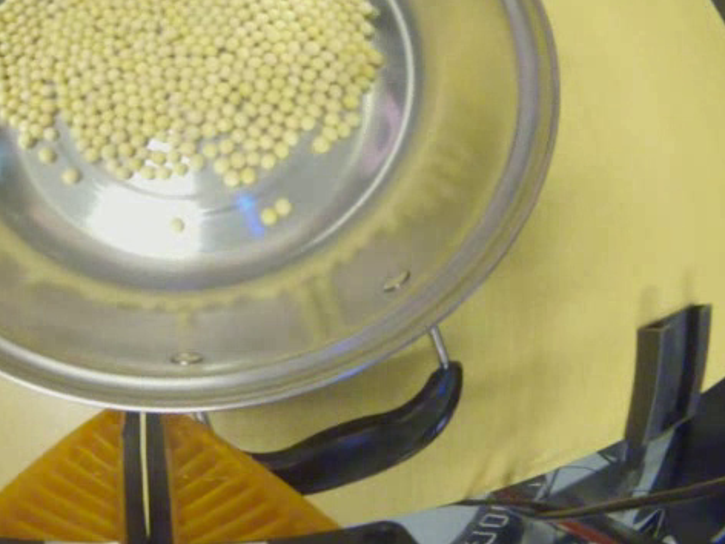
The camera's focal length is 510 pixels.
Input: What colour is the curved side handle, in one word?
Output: Black
Input: Quick one: depth of pixel [536, 59]? Answer in a sentence.
Output: From the lens, pixel [536, 59] is about 14.9 centimetres away.
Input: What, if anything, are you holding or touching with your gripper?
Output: Possibly the metal pan's rim
Input: What is the distance between the camera and the pot at [191, 99]? Answer in a sentence.
Output: The camera sees the pot at [191, 99] at a depth of 17.8 centimetres.
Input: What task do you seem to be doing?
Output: Handling a pan of beans
Input: How far does the camera sit from pixel [496, 455]? Answer in a sentence.
Output: The image puts pixel [496, 455] at a depth of 22.5 centimetres.
Input: In terms of distance to the camera, which is greater: pixel [263, 532] or pixel [74, 183]? Answer in a sentence.
Output: Of the two, pixel [263, 532] and pixel [74, 183], the farther is pixel [74, 183].
